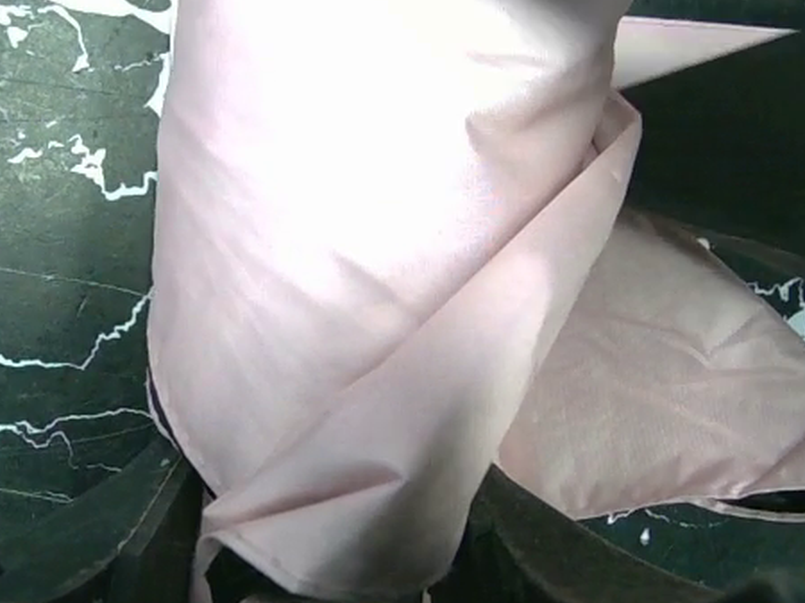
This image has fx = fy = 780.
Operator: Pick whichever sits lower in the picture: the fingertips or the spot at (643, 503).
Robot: The spot at (643, 503).
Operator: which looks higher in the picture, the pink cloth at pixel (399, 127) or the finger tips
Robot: The pink cloth at pixel (399, 127).
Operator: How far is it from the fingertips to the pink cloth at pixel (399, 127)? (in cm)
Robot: 7 centimetres.
